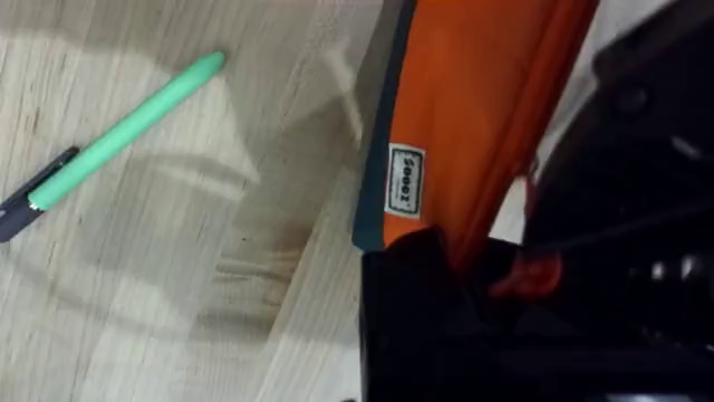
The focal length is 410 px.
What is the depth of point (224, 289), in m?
0.241
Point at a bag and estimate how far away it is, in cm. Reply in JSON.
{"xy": [480, 112], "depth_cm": 16.7}
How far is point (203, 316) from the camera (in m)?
0.241
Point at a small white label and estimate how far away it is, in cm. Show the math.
Pixel: (406, 178)
Edges: (401, 217), (407, 145)
Apparent size = √((407 − 401)² + (217 − 145)²) = 72 px
Actual size ≈ 3.5 cm
Distance from the camera = focal length × actual size / apparent size = 410 × 3.5 / 72 = 19.9 cm
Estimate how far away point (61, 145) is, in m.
0.195
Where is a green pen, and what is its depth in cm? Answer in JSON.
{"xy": [123, 132], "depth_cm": 19.6}
